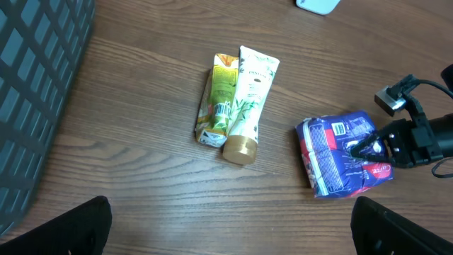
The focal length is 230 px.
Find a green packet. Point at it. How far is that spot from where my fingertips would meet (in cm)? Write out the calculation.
Where the fingertips would meet: pixel (225, 209), depth ≈ 9.5 cm
Green packet: pixel (216, 120), depth ≈ 30.5 cm
Ahead = object depth - fingertip depth = 30.5 - 9.5 = 21.0 cm
Right of the fingertips ≈ -1.4 cm
Down from the fingertips ≈ -4.4 cm
Distance = √(ahead² + right² + down²) = √(21.0² + (-1.4)² + (-4.4)²) = 21.5 cm
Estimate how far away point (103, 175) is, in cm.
30.5
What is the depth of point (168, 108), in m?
0.356
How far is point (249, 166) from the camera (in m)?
0.363
